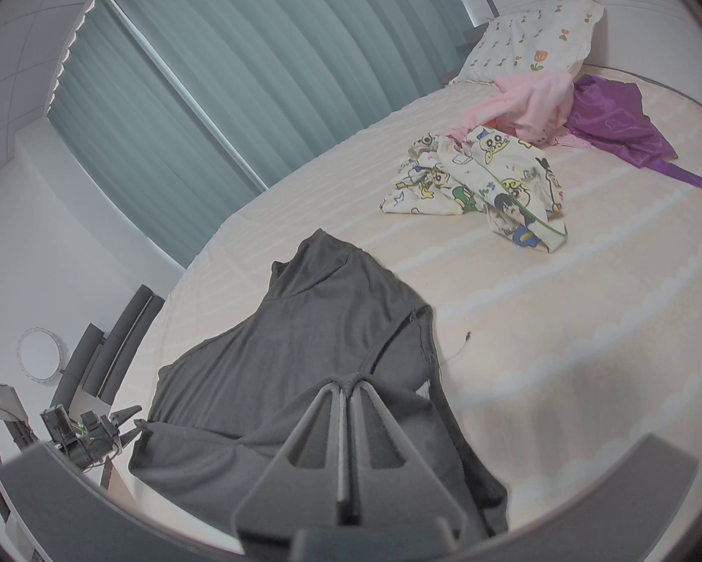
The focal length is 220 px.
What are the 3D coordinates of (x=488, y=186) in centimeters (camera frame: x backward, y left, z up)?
(-19.3, -14.2, 9.5)

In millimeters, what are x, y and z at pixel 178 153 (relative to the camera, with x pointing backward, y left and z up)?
(-1249, 1353, 992)

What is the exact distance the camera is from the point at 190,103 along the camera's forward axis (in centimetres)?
99.2

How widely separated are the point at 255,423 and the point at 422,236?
0.986 ft

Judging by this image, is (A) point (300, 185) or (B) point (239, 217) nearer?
(A) point (300, 185)

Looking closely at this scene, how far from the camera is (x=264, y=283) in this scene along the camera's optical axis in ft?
1.346

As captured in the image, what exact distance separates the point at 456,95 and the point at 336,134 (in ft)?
2.776

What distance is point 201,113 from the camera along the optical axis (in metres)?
1.059

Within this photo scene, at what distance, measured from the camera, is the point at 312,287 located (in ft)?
1.016

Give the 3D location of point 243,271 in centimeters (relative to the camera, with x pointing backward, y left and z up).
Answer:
(-52.0, 27.3, 2.3)

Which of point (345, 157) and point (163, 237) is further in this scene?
point (163, 237)

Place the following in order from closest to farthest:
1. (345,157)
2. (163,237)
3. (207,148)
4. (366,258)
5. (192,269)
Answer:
(366,258) → (345,157) → (192,269) → (207,148) → (163,237)

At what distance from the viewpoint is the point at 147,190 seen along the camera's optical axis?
4.703ft

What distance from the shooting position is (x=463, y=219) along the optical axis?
0.818ft

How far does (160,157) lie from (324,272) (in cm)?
204.3

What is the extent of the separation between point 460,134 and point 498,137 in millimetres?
88

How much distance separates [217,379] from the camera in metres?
0.289

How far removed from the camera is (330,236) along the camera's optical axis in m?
0.350

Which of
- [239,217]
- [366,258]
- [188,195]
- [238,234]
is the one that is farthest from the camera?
[188,195]

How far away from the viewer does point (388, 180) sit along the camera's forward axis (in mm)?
419

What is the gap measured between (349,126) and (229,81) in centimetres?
84.7

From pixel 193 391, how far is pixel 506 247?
1.622 ft

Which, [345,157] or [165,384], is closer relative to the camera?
[165,384]
